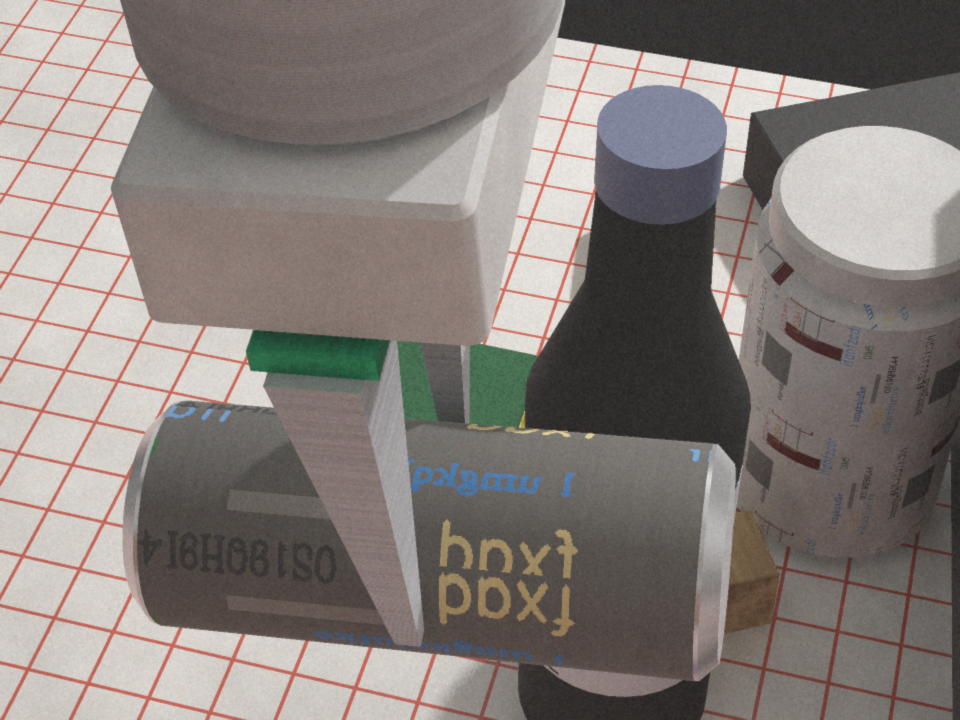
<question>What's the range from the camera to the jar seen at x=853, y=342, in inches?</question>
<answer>The jar seen at x=853, y=342 sits about 22.4 in away.</answer>
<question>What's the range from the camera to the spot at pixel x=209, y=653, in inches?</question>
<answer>The spot at pixel x=209, y=653 sits about 24.5 in away.</answer>
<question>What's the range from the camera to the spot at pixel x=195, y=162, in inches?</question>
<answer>The spot at pixel x=195, y=162 sits about 12.1 in away.</answer>
